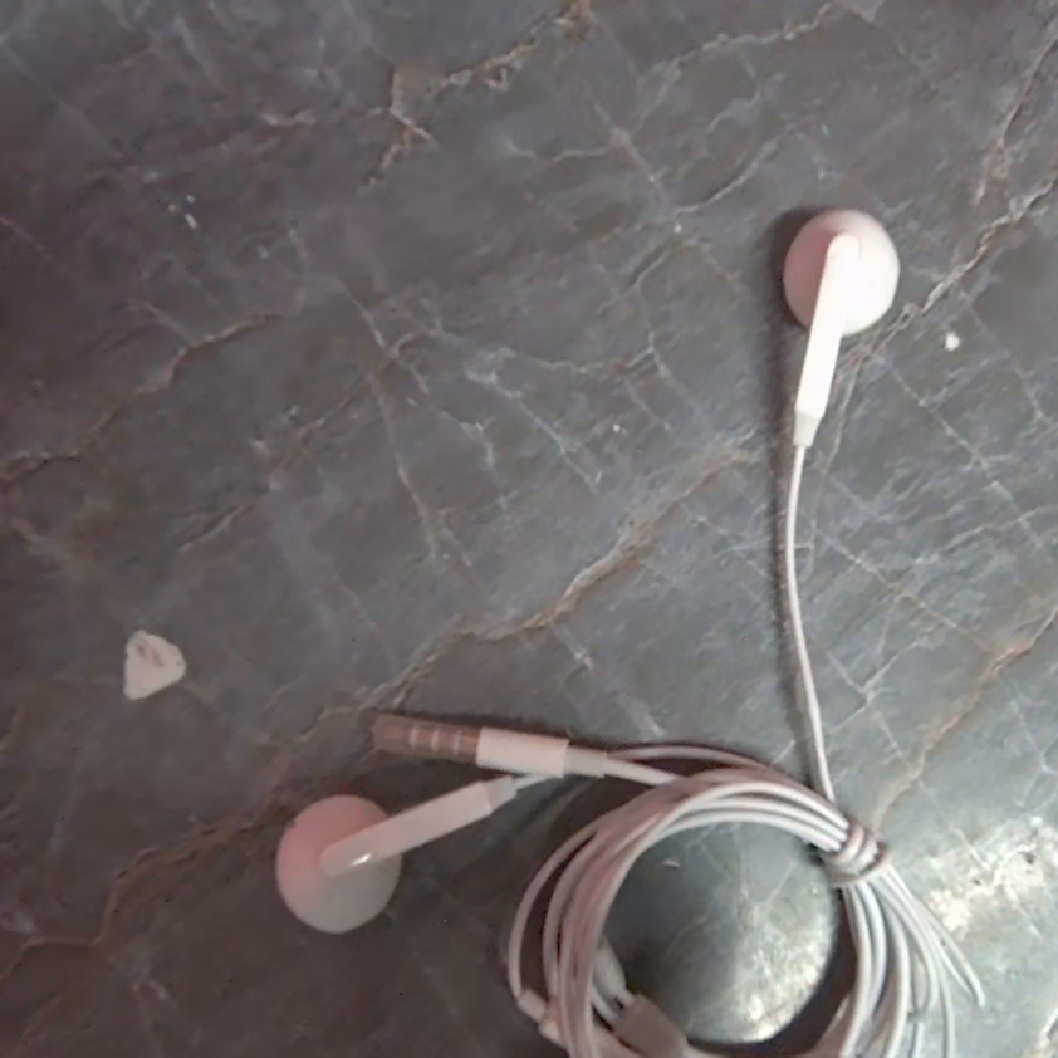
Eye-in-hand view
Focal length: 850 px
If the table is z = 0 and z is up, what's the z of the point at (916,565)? 0.000 m
